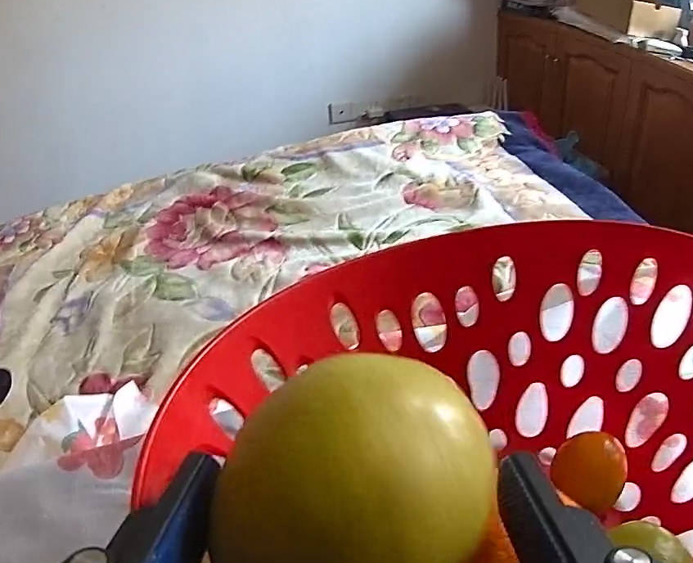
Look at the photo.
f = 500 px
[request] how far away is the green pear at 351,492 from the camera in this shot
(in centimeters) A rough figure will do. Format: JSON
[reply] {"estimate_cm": 8}
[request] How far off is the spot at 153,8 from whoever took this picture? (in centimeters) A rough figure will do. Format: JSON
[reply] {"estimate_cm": 148}
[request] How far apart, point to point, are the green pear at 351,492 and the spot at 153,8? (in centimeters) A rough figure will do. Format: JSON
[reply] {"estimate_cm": 184}
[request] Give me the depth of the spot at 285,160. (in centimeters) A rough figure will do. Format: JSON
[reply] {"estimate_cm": 114}
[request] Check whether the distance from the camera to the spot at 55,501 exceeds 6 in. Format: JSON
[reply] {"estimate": true}
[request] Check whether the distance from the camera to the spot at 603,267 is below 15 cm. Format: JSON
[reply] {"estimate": false}
